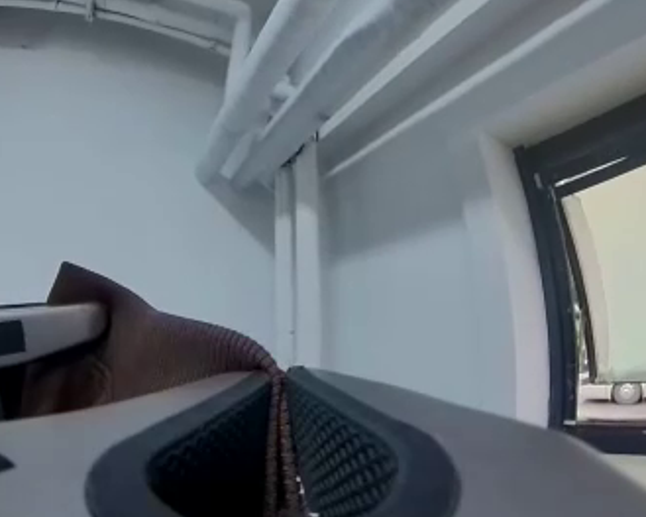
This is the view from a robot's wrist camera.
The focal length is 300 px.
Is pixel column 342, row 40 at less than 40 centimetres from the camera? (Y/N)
N.
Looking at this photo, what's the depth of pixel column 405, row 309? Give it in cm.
99.0 centimetres.
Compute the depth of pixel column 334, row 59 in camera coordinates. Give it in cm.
74.3 centimetres.
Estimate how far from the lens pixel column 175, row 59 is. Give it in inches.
55.6 inches.
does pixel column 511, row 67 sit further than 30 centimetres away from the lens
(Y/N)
Y.
